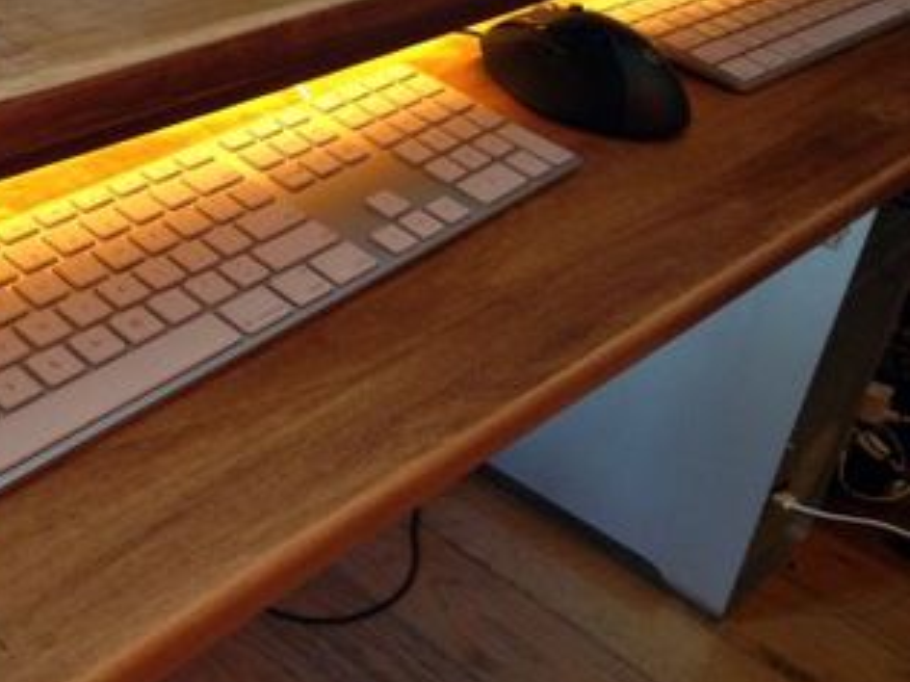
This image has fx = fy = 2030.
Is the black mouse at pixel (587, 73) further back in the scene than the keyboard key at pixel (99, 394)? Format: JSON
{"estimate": true}
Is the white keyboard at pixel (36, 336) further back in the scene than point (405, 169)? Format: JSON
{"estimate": false}
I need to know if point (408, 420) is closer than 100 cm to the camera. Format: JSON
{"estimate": true}
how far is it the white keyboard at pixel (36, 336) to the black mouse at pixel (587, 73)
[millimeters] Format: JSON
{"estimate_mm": 316}
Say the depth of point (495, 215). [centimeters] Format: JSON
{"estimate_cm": 83.9}
